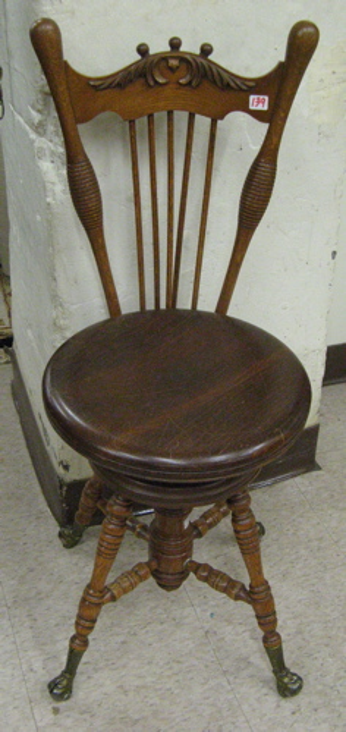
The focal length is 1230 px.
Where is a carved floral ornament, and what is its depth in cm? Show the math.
Position in the image: (173, 65)
Endpoints: (90, 79), (254, 81)
Size in pixels = sqrt((254 - 90)**2 + (81 - 79)**2) = 164 px
Actual size ~ 22.6 cm
Depth = focal length * actual size / size in pixels = 1230 * 22.6 / 164 = 169.5 cm
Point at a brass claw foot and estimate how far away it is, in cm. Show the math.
Position in the image: (283, 674)
Endpoints: (270, 647), (293, 696)
Size in pixels = sqrt((293 - 270)**2 + (696 - 647)**2) = 54 px
Actual size ~ 8.0 cm
Depth = focal length * actual size / size in pixels = 1230 * 8.0 / 54 = 182.2 cm
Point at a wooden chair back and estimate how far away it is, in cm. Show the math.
Position in the image: (169, 99)
Endpoints: (140, 307), (201, 46)
Size in pixels = sqrt((201 - 140)**2 + (307 - 46)**2) = 268 px
Actual size ~ 37.0 cm
Depth = focal length * actual size / size in pixels = 1230 * 37.0 / 268 = 169.8 cm
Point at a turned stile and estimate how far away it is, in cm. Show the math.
Position in the image: (75, 154)
Endpoints: (43, 22), (113, 316)
Size in pixels = sqrt((113 - 43)**2 + (316 - 22)**2) = 302 px
Actual size ~ 41.0 cm
Depth = focal length * actual size / size in pixels = 1230 * 41.0 / 302 = 167.0 cm
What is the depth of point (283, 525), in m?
2.133
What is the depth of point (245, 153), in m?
1.882
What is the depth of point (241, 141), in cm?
186.9
